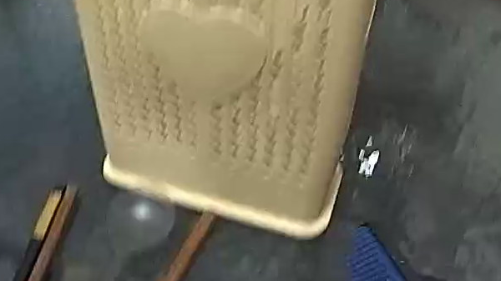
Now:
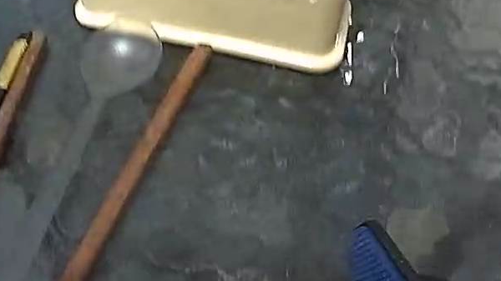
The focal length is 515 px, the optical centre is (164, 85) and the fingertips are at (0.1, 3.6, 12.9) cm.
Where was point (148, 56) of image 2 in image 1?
[163, 219]
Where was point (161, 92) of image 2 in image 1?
[174, 250]
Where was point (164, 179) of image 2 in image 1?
out of view
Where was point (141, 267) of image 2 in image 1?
out of view
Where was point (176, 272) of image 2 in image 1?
out of view
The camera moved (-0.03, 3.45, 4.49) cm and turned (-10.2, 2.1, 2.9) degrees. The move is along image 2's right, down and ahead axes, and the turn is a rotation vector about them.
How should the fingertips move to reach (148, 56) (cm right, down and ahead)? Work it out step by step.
Match in image 1: (163, 219)
Lens distortion: small
Corrected for the turn = (163, 219) rotated by (10.2, -2.1, -2.9) degrees = (149, 125)
Parallax in y = 125 - 56 = 69 px
Pixels from centre = 125 - 85 = 40 px
Depth = (focal length * move down - pixels from centre * move ahead) / parallax = (515 * 3.45 - 40 * 4.49) / 69 = (1776.75 - 179.6) / 69 = 1597.15 / 69 = 23.1 cm
Right of the camera = (x - centre x) * depth / focal length = (148 - 164) * 23.1 / 515 = -0.7 cm
Down from the camera = (y - centre y) * depth / focal length = (56 - 85) * 23.1 / 515 = -1.3 cm
Offset = (right, down, depth) - fingertips = (-0.7, -1.3, 23.1) - (0.1, 3.6, 12.9) = (-0.8, -4.9, 10.2) cm
Would closing now pinch that exact spot? no
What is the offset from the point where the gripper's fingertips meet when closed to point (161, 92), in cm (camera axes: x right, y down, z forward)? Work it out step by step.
Match in image 1: (174, 250)
Lens distortion: too large to triangulate
Estimated depth ≈ 21.9 cm
Right of the camera = (x - centre x) * depth / focal length = (161 - 164) * 21.9 / 515 = -0.1 cm
Down from the camera = (y - centre y) * depth / focal length = (92 - 85) * 21.9 / 515 = 0.3 cm
Offset = (right, down, depth) - fingertips = (-0.1, 0.3, 21.9) - (0.1, 3.6, 12.9) = (-0.2, -3.3, 9.0) cm
Would closing now pinch that exact spot? no
